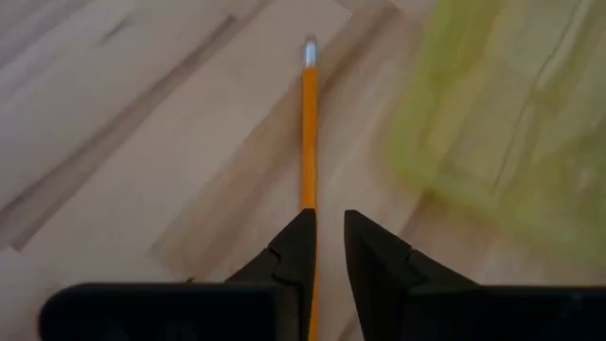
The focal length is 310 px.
Input: Along the hand's own axes, what displacement gets it to the pencil seen at (x=310, y=134)?
Output: 8 mm left, 20 mm up, 62 mm forward.
